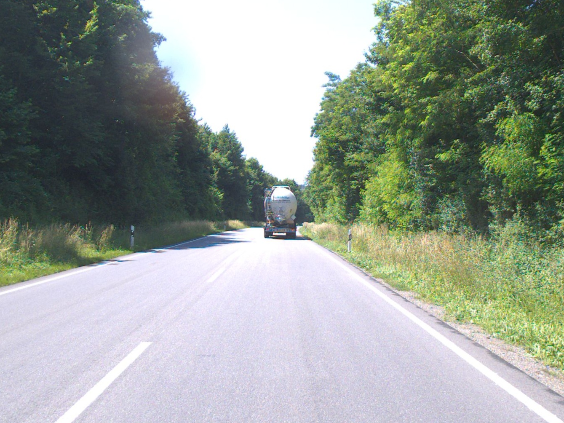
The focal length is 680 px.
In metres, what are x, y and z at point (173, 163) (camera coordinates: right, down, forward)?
(-11.63, -4.95, 73.36)

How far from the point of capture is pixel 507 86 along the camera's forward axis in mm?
20291

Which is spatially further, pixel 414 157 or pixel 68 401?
pixel 414 157

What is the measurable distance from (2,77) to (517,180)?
2520 cm

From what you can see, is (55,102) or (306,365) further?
(55,102)

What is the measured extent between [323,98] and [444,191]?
36.3 meters

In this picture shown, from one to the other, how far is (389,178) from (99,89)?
17400 mm

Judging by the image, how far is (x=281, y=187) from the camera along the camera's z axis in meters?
51.3

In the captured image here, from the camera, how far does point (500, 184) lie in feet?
72.9

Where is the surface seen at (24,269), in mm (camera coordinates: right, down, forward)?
(-6805, 1448, 18127)

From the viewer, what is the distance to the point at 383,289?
15.0 m

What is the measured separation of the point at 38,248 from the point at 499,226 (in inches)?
573

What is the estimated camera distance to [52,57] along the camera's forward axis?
33.4 metres

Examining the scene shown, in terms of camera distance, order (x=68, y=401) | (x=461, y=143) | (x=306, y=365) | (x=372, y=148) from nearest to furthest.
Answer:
(x=68, y=401) → (x=306, y=365) → (x=461, y=143) → (x=372, y=148)

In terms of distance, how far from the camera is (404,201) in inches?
1370

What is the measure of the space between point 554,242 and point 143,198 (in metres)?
37.3

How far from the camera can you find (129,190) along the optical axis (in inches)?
1766

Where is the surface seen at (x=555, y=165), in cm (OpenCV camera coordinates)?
(688, -110, 1699)

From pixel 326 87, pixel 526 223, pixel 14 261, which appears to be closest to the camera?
pixel 14 261

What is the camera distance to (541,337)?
8.99 meters

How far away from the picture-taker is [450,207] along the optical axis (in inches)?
1083

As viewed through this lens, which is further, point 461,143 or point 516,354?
point 461,143

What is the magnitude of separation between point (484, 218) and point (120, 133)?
26779 mm
